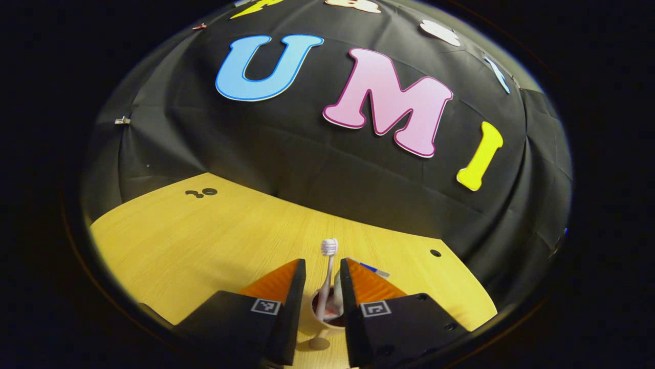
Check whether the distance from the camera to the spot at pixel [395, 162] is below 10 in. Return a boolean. false
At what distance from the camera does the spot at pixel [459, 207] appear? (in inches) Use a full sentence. The camera is separated from the spot at pixel [459, 207] by 18.5 in.
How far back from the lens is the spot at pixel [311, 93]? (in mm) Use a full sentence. The spot at pixel [311, 93] appears at a camera distance of 369 mm.
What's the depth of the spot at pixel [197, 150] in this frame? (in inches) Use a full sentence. The depth of the spot at pixel [197, 150] is 18.1 in.
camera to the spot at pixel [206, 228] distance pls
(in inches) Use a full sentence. Seen from the camera, the spot at pixel [206, 228] lies at a depth of 11.3 in.
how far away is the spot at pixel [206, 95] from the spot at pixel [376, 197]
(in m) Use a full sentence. Measured in 3D, the distance from the spot at pixel [376, 197] to the spot at pixel [206, 95] is 0.700 m.
